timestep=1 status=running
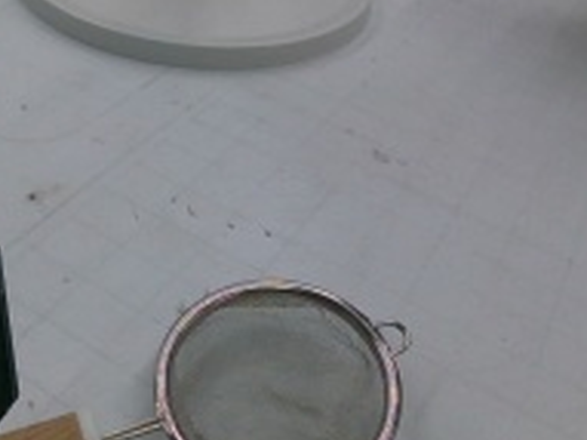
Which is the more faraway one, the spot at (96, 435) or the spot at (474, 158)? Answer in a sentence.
Depth comparison of the spot at (96, 435) and the spot at (474, 158): the farther is the spot at (474, 158).
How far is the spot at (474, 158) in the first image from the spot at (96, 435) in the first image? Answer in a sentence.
The spot at (474, 158) in the first image and the spot at (96, 435) in the first image are 21.0 centimetres apart.
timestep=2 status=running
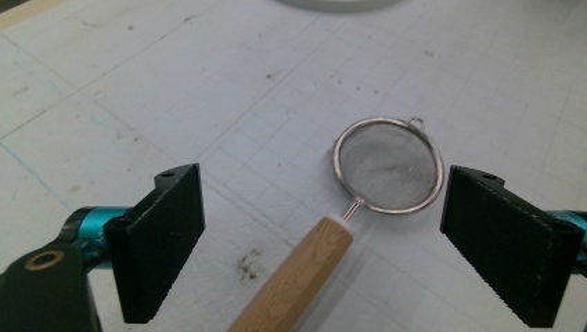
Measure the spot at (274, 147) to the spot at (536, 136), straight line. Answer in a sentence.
The segment joining the spot at (274, 147) and the spot at (536, 136) has a length of 19.6 centimetres.
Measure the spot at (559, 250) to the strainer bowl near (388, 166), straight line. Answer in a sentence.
The actual distance between the spot at (559, 250) and the strainer bowl near (388, 166) is close to 14.7 centimetres.
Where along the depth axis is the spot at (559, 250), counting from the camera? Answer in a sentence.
The camera sees the spot at (559, 250) at a depth of 6.2 centimetres.
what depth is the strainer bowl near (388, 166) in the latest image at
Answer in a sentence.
The scene depth at the strainer bowl near (388, 166) in the latest image is 20.8 centimetres.
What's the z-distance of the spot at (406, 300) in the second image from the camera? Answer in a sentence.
The image puts the spot at (406, 300) in the second image at a depth of 16.2 centimetres.
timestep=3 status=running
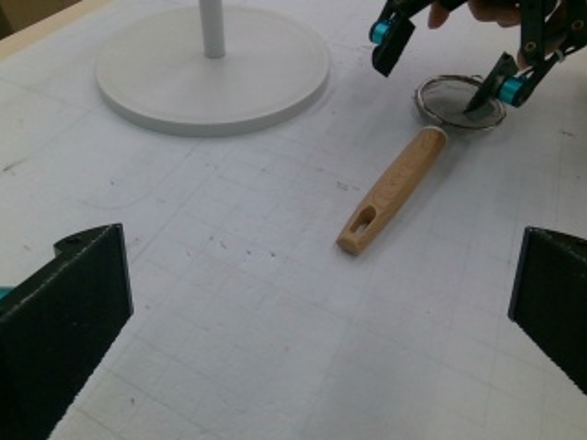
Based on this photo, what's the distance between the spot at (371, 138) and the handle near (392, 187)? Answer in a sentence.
The segment joining the spot at (371, 138) and the handle near (392, 187) has a length of 7.3 centimetres.
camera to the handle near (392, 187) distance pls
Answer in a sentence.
Along the camera's viewing axis, the handle near (392, 187) is 25.5 centimetres out.
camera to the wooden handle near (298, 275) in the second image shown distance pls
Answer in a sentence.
From the lens, the wooden handle near (298, 275) in the second image shown is about 15.0 centimetres away.
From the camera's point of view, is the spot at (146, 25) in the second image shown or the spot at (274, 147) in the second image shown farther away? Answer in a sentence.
Of the spot at (274, 147) in the second image shown and the spot at (146, 25) in the second image shown, the one sitting further away is the spot at (146, 25) in the second image shown.
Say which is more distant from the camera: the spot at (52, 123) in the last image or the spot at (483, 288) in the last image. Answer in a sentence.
Comparing the spot at (483, 288) in the last image and the spot at (52, 123) in the last image, the more distant object is the spot at (52, 123) in the last image.
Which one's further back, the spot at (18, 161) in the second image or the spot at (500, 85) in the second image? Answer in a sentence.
As for the spot at (18, 161) in the second image and the spot at (500, 85) in the second image, the farther away is the spot at (500, 85) in the second image.
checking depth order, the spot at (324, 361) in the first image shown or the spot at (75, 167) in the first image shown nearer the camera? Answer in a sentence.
In the depth comparison of the spot at (324, 361) in the first image shown and the spot at (75, 167) in the first image shown, the closer one is the spot at (324, 361) in the first image shown.
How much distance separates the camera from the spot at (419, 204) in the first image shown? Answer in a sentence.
From where the picture was taken, the spot at (419, 204) in the first image shown is about 28.2 centimetres away.
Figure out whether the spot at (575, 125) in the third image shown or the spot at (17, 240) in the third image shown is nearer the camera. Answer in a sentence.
The spot at (17, 240) in the third image shown and the spot at (575, 125) in the third image shown differ in depth, and the closer of them is the spot at (17, 240) in the third image shown.
